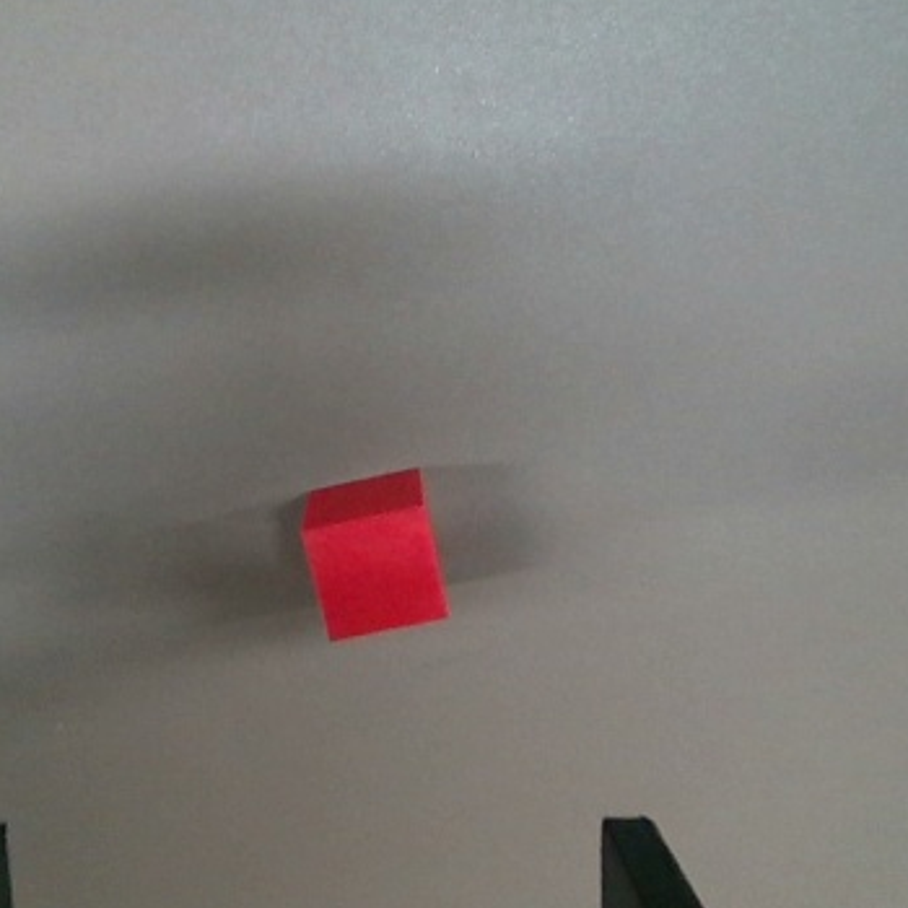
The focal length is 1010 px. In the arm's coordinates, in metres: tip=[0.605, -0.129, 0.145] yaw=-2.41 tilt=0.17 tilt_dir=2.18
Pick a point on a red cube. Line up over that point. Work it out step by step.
Red cube: at (374, 553)
Spot straight below the gripper: (339, 565)
Offset right in the picture ≈ 0.010 m
Offset up in the picture ≈ 0.003 m
Picture right, in the arm's axes = (cos(yaw), sin(yaw)) = (cos(-2.41), sin(-2.41)) = (-0.744, -0.668)
Picture up, in the arm's axes = (-sin(yaw), cos(yaw)) = (0.668, -0.744)
Move = offset right · picture right + offset up · picture up = 0.010 · (-0.744, -0.668) + 0.003 · (0.668, -0.744) = (-0.005, -0.009) m
Target = tip + move = (0.605, -0.129) + (-0.005, -0.009) = (0.600, -0.138) m
Length of the move = √((-0.005)² + (-0.009)²) = 0.010 m
Already lined up (within 0.02 m)? 0.010 < 0.02, so yes
